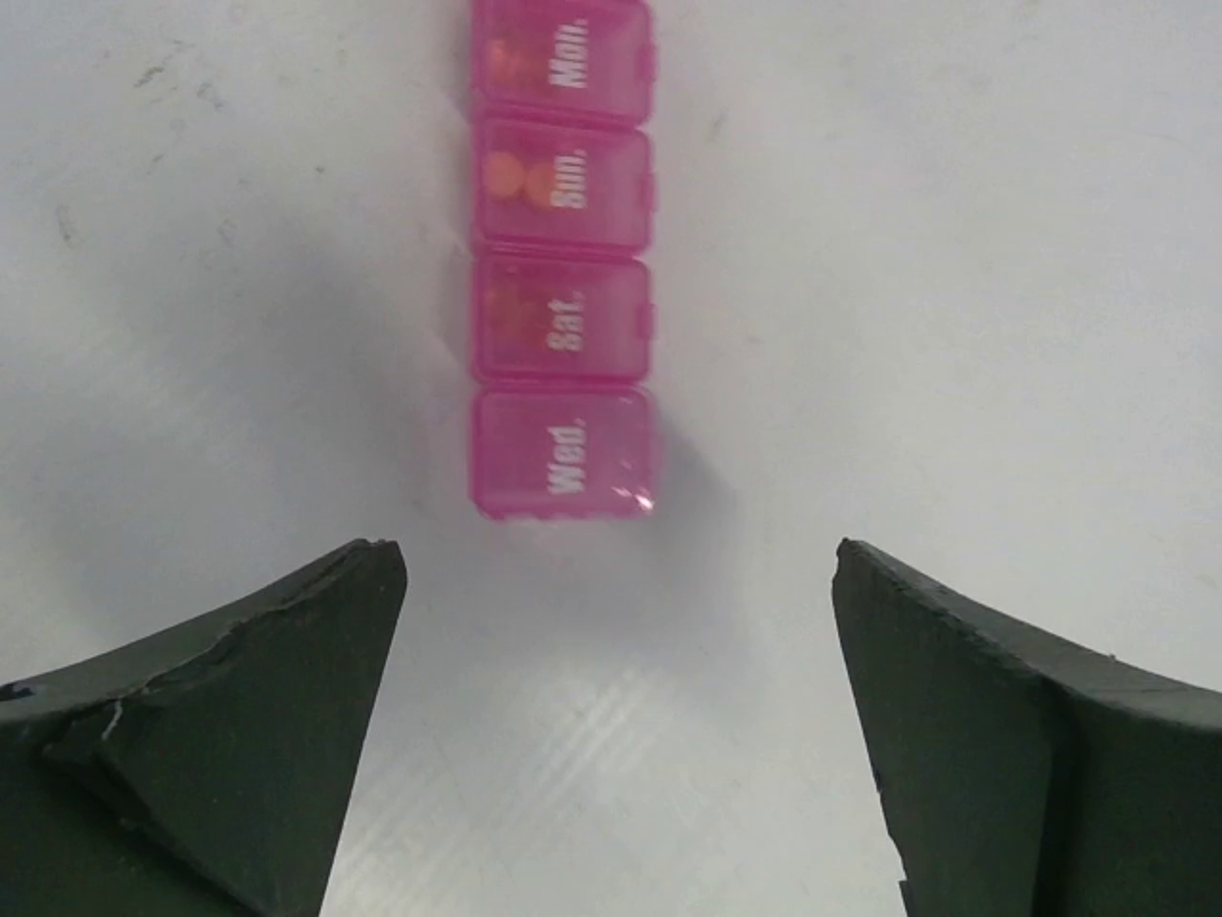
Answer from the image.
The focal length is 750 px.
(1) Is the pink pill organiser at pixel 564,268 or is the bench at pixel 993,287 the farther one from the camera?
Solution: bench
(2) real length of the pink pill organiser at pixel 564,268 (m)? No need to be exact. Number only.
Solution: 0.04
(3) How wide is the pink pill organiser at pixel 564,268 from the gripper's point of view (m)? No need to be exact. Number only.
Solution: 0.03
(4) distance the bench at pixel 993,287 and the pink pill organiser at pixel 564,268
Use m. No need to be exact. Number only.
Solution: 0.14
